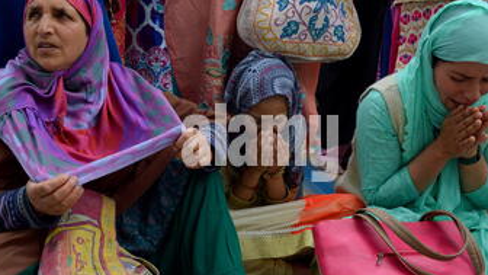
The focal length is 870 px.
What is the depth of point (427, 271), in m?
1.847
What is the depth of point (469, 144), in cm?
202.6
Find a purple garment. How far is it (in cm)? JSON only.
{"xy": [68, 108], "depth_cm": 194.4}
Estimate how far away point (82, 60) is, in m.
1.947
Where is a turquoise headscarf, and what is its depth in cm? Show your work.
Pixel: (421, 90)
Edge pixels: (417, 208), (471, 0)
Size in the image = √((471 − 417)² + (208 − 0)²) = 215 px
Actual size ≈ 50.1 cm
Distance = focal length × actual size ÷ size in the image = 870 × 50.1 ÷ 215 = 202.7 cm
